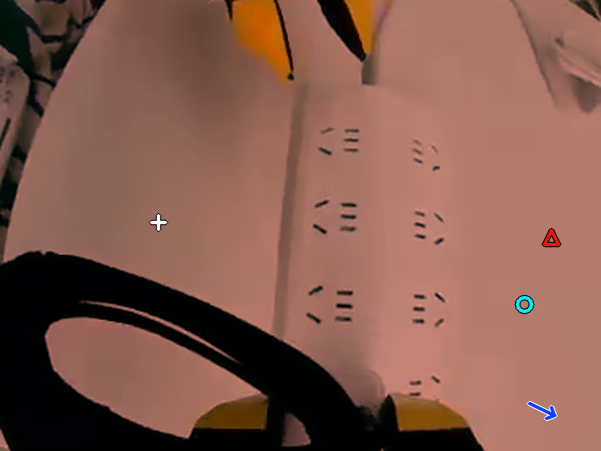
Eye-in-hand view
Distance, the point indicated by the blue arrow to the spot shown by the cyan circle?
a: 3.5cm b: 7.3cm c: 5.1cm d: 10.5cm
d
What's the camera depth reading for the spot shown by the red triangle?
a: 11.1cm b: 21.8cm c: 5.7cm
b
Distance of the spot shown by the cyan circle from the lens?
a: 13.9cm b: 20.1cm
b
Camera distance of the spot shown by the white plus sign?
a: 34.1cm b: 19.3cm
b
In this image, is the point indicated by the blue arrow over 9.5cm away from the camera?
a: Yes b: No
a
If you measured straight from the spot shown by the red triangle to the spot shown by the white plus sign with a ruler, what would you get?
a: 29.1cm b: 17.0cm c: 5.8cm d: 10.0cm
a
